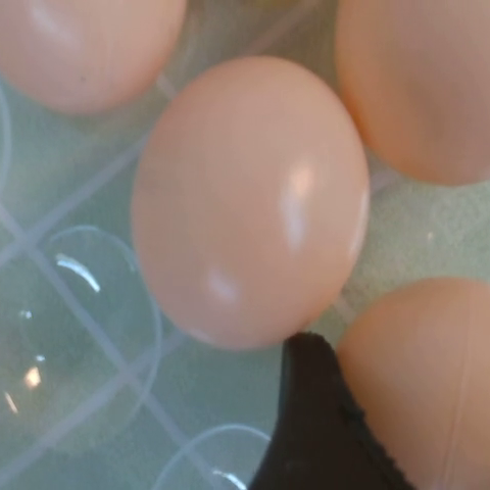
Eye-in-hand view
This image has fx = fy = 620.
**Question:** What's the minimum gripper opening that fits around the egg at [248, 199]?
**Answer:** 4.3 cm

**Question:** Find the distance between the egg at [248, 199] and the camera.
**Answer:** 10.5 cm

